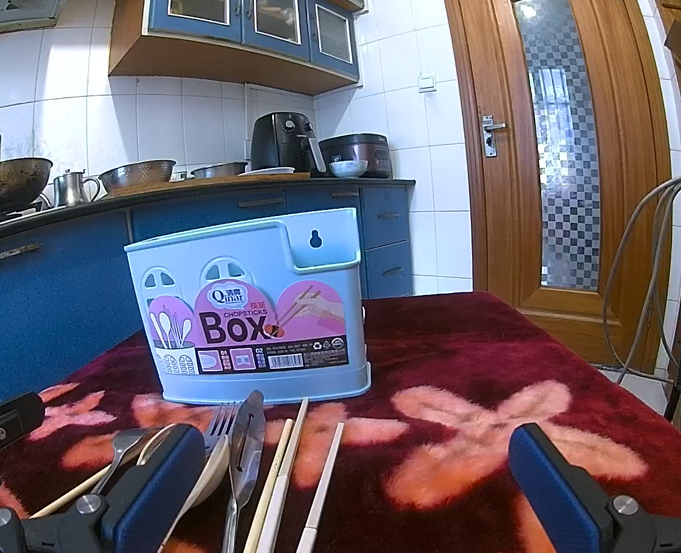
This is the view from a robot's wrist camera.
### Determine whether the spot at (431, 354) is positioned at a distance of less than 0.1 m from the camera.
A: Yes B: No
B

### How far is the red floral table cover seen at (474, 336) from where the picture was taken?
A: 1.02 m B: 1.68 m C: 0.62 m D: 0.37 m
D

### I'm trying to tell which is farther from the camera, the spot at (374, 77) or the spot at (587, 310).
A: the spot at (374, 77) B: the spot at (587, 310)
A

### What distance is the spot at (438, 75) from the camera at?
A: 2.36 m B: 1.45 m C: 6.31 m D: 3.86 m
B

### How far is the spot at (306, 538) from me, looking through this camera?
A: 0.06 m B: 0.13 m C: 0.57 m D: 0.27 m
B

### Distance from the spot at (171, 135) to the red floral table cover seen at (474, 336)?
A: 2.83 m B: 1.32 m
B

